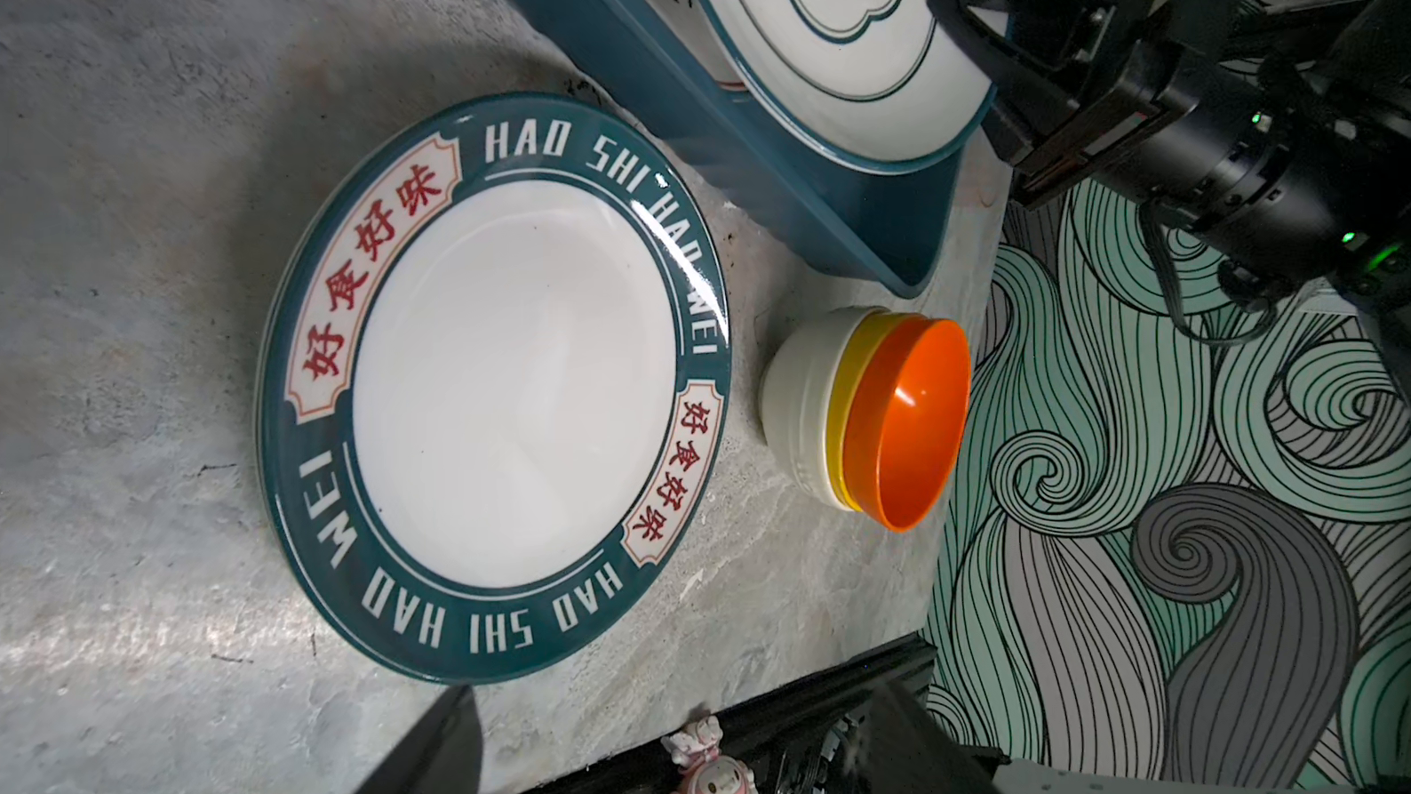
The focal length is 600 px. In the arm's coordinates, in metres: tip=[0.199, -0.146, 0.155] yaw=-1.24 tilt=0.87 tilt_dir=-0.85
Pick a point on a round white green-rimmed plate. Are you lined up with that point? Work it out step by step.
Round white green-rimmed plate: pixel (494, 359)
Going straight down, the gripper lands at: (345, 497)
Gap right in the picture: about 0.061 m
Gap up in the picture: about 0.030 m
Picture right, in the arm's axes = (cos(yaw), sin(yaw)) = (cos(-1.24), sin(-1.24)) = (0.325, -0.946)
Picture up, in the arm's axes = (-sin(yaw), cos(yaw)) = (0.946, 0.325)
Move = gap right * picture right + gap up * picture up = 0.061 * (0.325, -0.946) + 0.030 * (0.946, 0.325) = (0.048, -0.048) m
Target = tip + move = (0.199, -0.146) + (0.048, -0.048) = (0.247, -0.194) m
Length of the move = sqrt(0.048^2 + (-0.048)^2) = 0.068 m
Lined up (within 0.02 m)? 0.068 >= 0.02, so no
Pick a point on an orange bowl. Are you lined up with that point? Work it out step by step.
Orange bowl: pixel (932, 374)
Going straight down, the gripper lands at: (345, 497)
Gap right in the picture: about 0.297 m
Gap up in the picture: about 0.000 m
Picture right, in the arm's axes = (cos(yaw), sin(yaw)) = (cos(-1.24), sin(-1.24)) = (0.325, -0.946)
Picture up, in the arm's axes = (-sin(yaw), cos(yaw)) = (0.946, 0.325)
Move = gap right * picture right + gap up * picture up = 0.297 * (0.325, -0.946) + 0.000 * (0.946, 0.325) = (0.097, -0.281) m
Target = tip + move = (0.199, -0.146) + (0.097, -0.281) = (0.296, -0.427) m
Length of the move = sqrt(0.097^2 + (-0.281)^2) = 0.297 m
Lined up (within 0.02 m)? 0.297 >= 0.02, so no
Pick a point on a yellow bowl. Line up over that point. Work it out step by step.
Yellow bowl: pixel (867, 337)
Going straight down, the gripper lands at: (345, 497)
Gap right in the picture: about 0.242 m
Gap up in the picture: about 0.026 m
Picture right, in the arm's axes = (cos(yaw), sin(yaw)) = (cos(-1.24), sin(-1.24)) = (0.325, -0.946)
Picture up, in the arm's axes = (-sin(yaw), cos(yaw)) = (0.946, 0.325)
Move = gap right * picture right + gap up * picture up = 0.242 * (0.325, -0.946) + 0.026 * (0.946, 0.325) = (0.103, -0.220) m
Target = tip + move = (0.199, -0.146) + (0.103, -0.220) = (0.302, -0.366) m
Length of the move = sqrt(0.103^2 + (-0.220)^2) = 0.243 m
Lined up to begin with (within 0.02 m)? 0.243 >= 0.02, so no
